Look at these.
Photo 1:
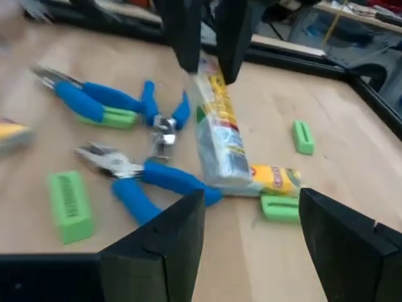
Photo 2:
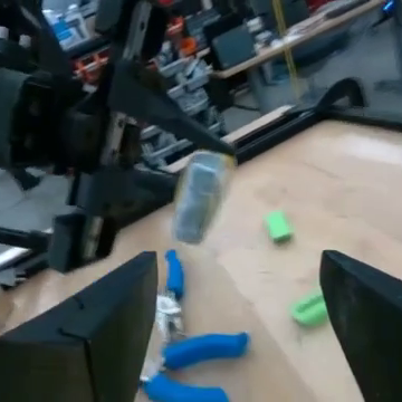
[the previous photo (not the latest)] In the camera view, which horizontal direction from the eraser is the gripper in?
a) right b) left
a)

